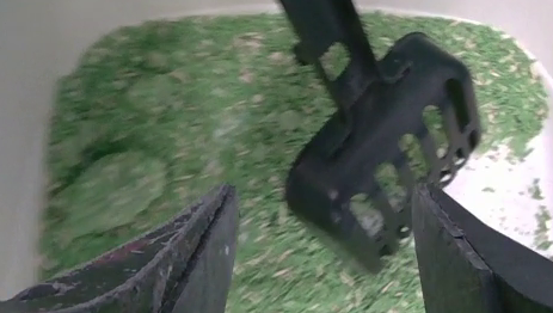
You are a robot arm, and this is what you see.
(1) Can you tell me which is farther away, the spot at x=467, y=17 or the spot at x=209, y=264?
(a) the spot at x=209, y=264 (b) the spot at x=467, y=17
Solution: (b) the spot at x=467, y=17
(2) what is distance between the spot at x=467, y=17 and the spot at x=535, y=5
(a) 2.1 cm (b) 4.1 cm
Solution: (b) 4.1 cm
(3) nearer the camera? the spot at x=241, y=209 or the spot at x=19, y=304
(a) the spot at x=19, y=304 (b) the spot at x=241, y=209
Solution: (a) the spot at x=19, y=304
